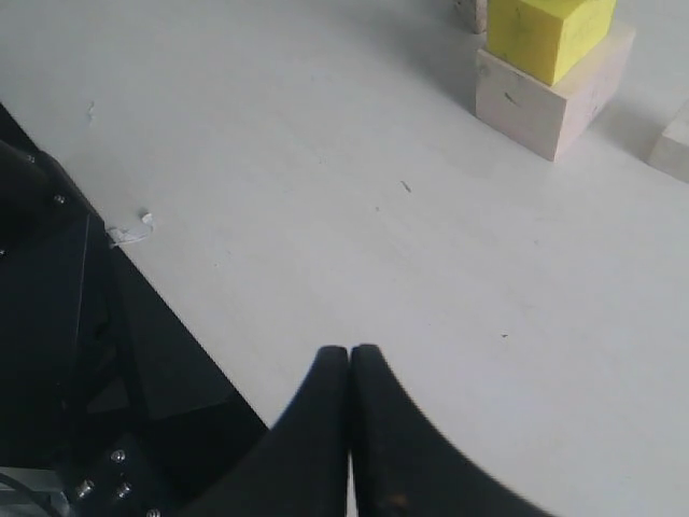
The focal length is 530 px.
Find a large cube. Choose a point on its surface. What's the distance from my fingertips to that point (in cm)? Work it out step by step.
Where the fingertips would meet: pixel (349, 387), depth ~ 12.0 cm
Large cube: pixel (542, 37), depth ~ 35.6 cm
Forward = object depth - fingertip depth = 35.6 - 12.0 = 23.6 cm
Right of the fingertips ~ 13.1 cm
Down from the fingertips ~ -16.8 cm
Straight-line distance = sqrt(forward**2 + right**2 + down**2) = sqrt(23.6**2 + 13.1**2 + (-16.8)**2) = 31.8 cm
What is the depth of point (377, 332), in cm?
41.3
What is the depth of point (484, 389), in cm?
37.7
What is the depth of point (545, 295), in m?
0.396
